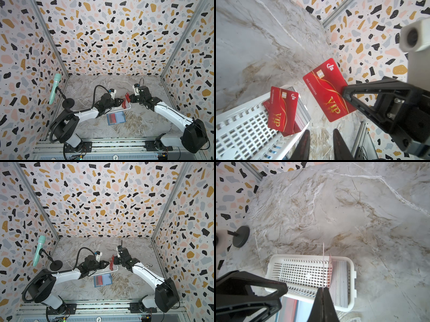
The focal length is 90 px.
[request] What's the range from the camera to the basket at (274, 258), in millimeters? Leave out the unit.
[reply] 313
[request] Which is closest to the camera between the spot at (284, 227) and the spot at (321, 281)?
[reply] spot at (321, 281)
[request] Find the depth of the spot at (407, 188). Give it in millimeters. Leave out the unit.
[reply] 246
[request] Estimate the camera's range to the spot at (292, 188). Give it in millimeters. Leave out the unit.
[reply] 443
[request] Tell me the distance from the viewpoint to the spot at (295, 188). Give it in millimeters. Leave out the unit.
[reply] 438
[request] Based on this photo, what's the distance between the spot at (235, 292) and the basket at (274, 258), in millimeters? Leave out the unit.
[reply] 186
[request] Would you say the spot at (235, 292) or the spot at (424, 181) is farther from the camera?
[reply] spot at (424, 181)
